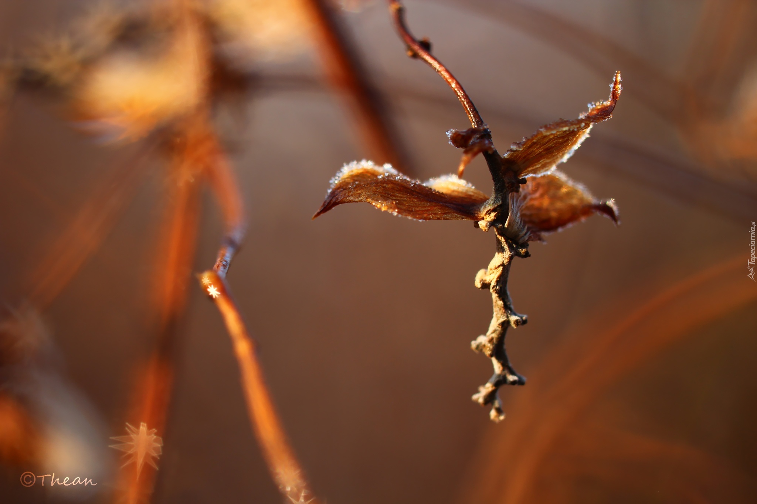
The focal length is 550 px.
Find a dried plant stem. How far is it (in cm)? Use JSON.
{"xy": [498, 327], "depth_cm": 6.5}
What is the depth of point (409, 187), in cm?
6.6
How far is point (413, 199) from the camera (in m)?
0.067
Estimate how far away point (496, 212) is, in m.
0.064
